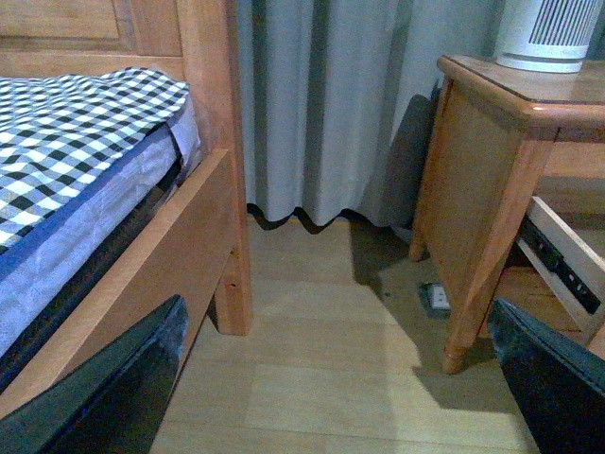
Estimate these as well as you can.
Need depth of the point at (x=534, y=76) from the camera. Answer in centimeters. Use a full sentence.

The point at (x=534, y=76) is at a depth of 56.5 cm.

Need depth of the point at (x=124, y=372) from the camera. Answer in centimeters. Use a full sentence.

The point at (x=124, y=372) is at a depth of 7.2 cm.

Need depth of the point at (x=93, y=412) from the camera. Answer in centimeters. Use a full sentence.

The point at (x=93, y=412) is at a depth of 6.4 cm.

Need depth of the point at (x=404, y=327) from the camera. Answer in centimeters. Use a full sentence.

The point at (x=404, y=327) is at a depth of 78.2 cm.

Need depth of the point at (x=387, y=323) from the camera. Answer in centimeters. Use a full sentence.

The point at (x=387, y=323) is at a depth of 79.2 cm.

